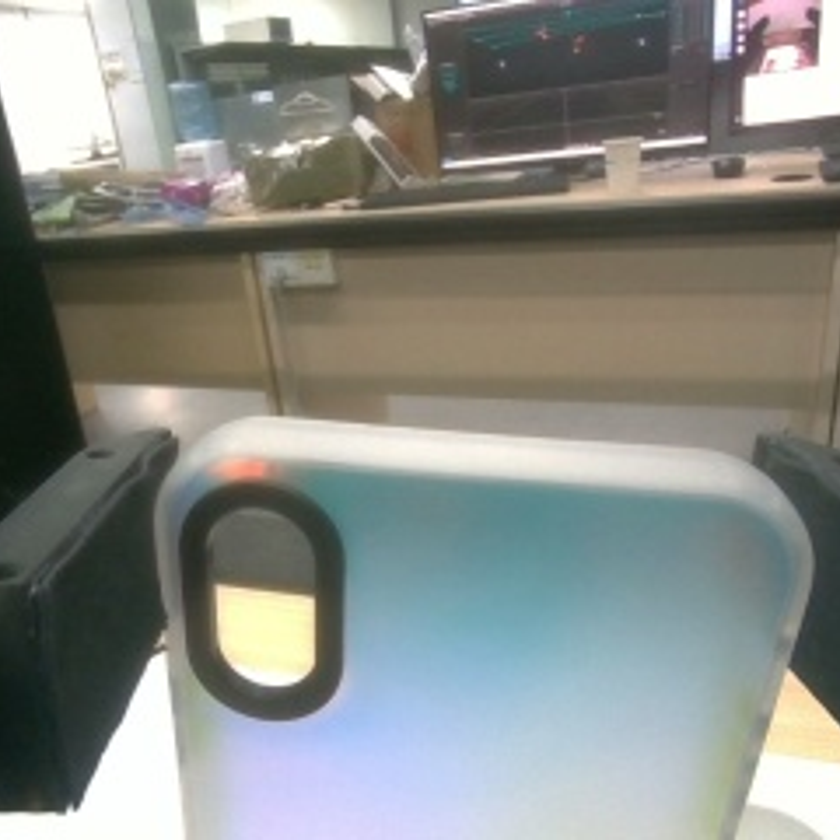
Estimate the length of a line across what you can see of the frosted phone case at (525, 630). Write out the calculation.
Actual size ≈ 6.6 cm
Edge pixels: (169, 630), (792, 630)
Apparent size = 792 - 169 = 623 px
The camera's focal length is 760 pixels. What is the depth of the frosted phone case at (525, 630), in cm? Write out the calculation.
Distance from the camera = focal length · actual size / apparent size = 760 · 6.6 / 623 = 8.1 cm
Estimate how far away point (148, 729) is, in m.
0.412
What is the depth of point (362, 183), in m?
1.753
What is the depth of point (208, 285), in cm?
178.5
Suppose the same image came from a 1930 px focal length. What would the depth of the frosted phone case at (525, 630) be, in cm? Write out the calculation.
Distance from the camera = focal length · actual size / apparent size = 1930 · 6.6 / 623 = 20.4 cm
